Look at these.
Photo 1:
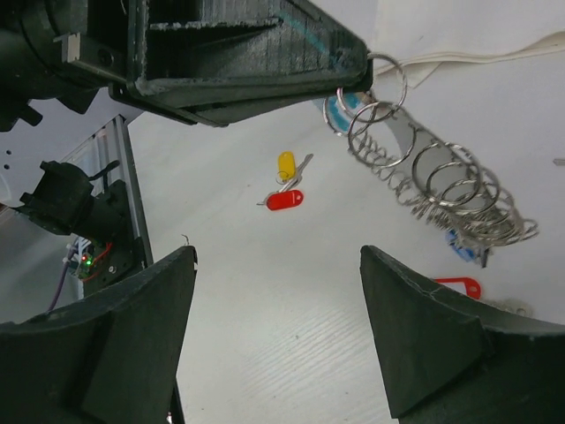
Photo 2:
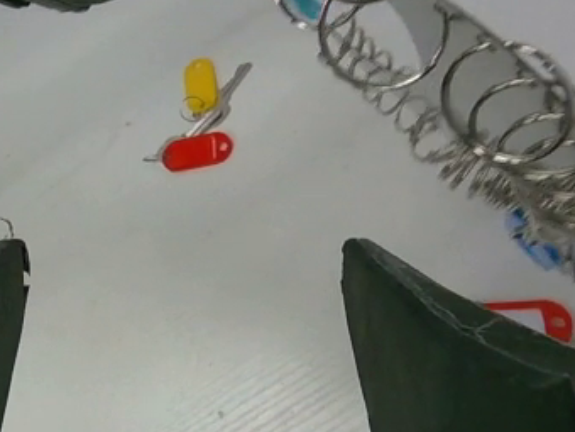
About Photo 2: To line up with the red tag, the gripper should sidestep right.
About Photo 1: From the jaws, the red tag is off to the right as seen in the photo.
